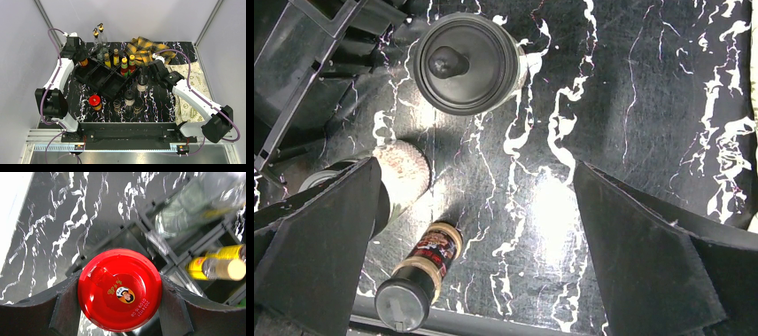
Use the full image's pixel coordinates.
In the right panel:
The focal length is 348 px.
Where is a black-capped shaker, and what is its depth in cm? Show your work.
Position in the image: (468, 62)
Opposite edges: (429, 29), (503, 103)
Size in the image = √((503 - 429)² + (103 - 29)²) = 105 px
Actual size ≈ 6.3 cm
Distance from the camera = focal length · actual size / size in the image = 348 · 6.3 / 105 = 20.9 cm
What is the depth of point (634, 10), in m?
0.281
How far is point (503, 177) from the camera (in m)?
0.323
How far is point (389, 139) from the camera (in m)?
0.342
